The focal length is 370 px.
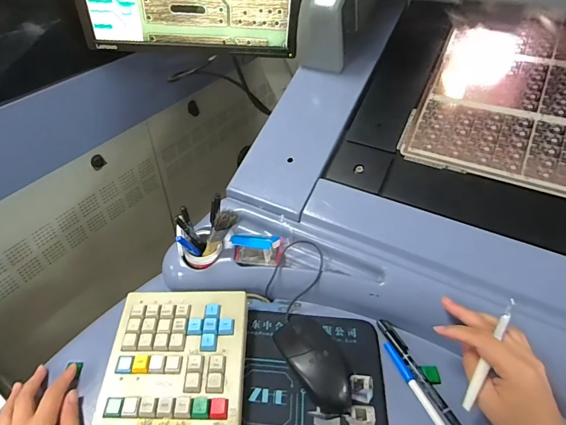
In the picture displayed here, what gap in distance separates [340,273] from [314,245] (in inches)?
1.96

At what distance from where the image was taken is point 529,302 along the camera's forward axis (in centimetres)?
43.4

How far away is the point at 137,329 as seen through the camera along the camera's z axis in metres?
0.443

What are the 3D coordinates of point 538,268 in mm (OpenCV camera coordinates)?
(285, 62, 438)

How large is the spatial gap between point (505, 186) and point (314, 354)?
0.325m

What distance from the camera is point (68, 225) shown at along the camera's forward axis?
843mm

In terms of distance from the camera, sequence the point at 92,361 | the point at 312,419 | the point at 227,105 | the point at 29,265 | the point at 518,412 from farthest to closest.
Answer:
the point at 227,105 → the point at 29,265 → the point at 92,361 → the point at 312,419 → the point at 518,412

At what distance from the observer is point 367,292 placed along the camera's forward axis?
0.477 metres

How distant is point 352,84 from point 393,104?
0.075 m

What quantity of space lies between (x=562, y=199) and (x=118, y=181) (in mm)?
908

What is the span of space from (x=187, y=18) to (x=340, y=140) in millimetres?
338

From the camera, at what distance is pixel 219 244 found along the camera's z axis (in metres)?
0.520

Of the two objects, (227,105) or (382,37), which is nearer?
(382,37)

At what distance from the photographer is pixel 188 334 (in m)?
0.440

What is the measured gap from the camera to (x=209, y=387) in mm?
402

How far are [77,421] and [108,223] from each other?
63.3cm

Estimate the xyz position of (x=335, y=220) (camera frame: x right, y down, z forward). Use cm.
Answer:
(7.1, 1.1, 51.4)

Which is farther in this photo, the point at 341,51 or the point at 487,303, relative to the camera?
the point at 341,51

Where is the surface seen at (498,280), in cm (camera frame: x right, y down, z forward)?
(24.6, 7.7, 44.4)

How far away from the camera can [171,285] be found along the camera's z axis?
0.525m

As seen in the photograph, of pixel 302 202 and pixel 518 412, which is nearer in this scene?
pixel 518 412

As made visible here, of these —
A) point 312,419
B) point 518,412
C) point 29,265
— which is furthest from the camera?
point 29,265

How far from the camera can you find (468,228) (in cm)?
47.2
